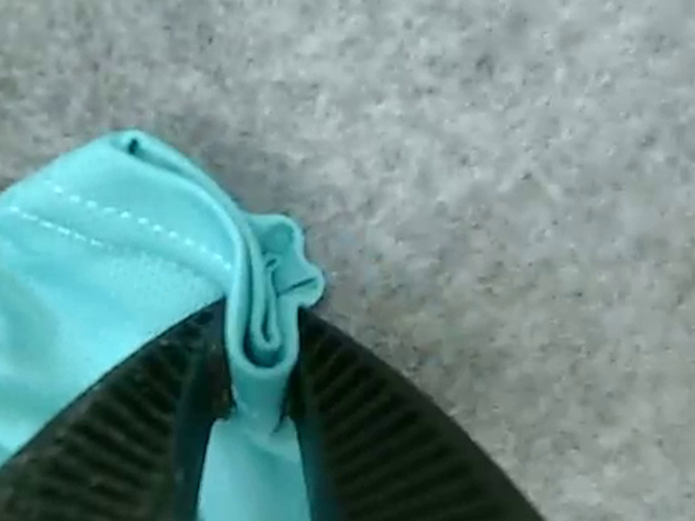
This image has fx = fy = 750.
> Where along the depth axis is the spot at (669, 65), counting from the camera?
The spot at (669, 65) sits about 11.3 cm away.
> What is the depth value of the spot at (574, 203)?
About 12.1 cm.
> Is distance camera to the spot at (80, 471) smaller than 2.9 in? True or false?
false
